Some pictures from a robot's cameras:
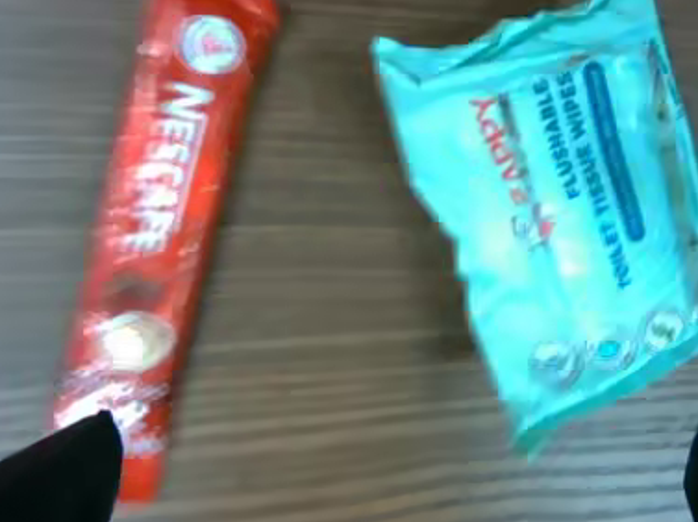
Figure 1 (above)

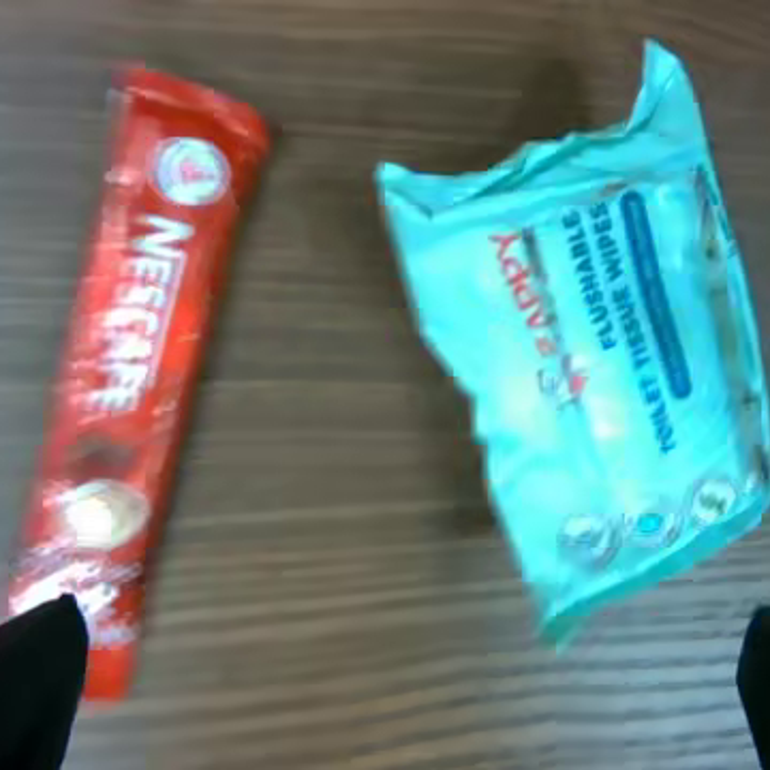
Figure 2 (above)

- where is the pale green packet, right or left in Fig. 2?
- right
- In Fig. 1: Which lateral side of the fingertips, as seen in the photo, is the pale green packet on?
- right
